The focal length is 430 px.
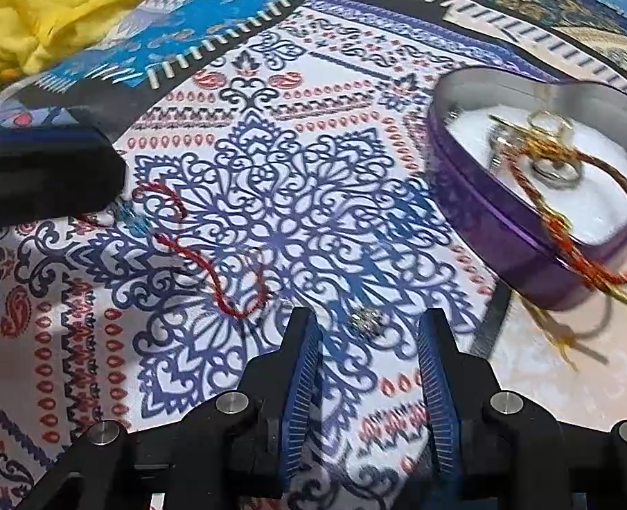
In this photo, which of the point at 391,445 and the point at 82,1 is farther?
the point at 82,1

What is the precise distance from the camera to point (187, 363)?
5.06 inches

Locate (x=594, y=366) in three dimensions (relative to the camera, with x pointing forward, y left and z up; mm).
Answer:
(109, -85, -37)

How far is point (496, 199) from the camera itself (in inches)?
4.81

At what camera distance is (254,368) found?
97 mm

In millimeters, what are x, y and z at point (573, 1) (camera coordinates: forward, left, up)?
(224, -183, 180)

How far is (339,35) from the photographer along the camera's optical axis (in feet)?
0.717

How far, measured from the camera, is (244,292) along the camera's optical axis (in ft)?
0.464

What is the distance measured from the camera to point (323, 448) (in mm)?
111

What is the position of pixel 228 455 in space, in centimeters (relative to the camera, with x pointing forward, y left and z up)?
(7.2, 1.6, -3.7)

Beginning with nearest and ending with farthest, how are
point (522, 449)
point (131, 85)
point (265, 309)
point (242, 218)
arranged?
point (522, 449) < point (265, 309) < point (242, 218) < point (131, 85)

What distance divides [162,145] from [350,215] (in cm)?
8.9

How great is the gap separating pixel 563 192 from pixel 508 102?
5.3cm

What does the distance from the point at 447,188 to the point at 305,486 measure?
0.109 meters

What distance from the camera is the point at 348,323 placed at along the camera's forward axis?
0.132 meters

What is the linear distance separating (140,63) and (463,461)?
214 millimetres

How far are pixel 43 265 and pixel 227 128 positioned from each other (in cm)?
10.1

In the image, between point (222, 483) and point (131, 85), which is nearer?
point (222, 483)

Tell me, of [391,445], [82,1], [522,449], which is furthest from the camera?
[82,1]

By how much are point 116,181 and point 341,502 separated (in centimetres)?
9.9

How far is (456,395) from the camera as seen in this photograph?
82 mm

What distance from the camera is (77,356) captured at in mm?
118
